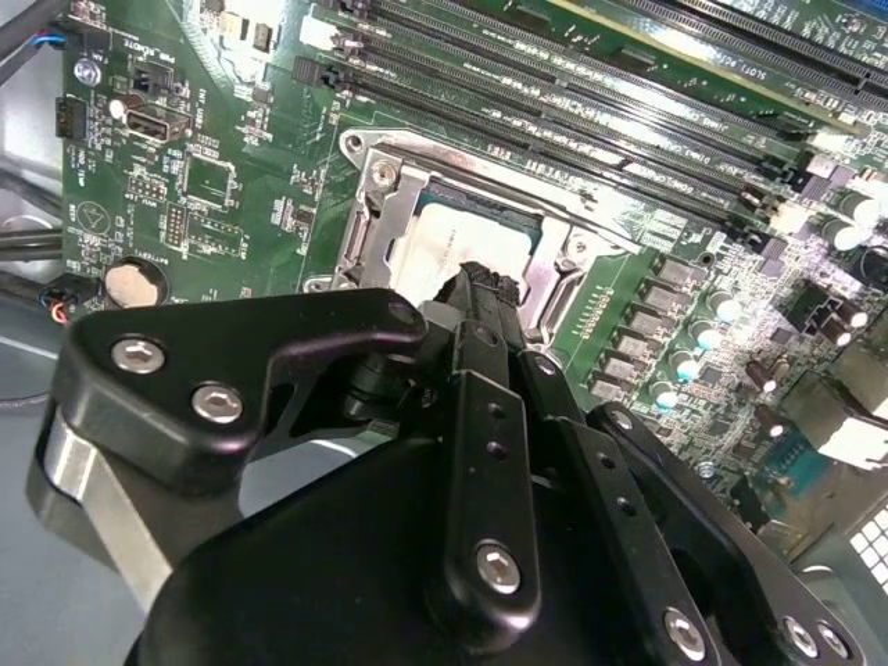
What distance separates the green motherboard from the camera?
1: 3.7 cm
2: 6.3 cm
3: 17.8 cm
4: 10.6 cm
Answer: 3
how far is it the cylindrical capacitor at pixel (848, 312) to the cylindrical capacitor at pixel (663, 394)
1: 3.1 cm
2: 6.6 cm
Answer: 2
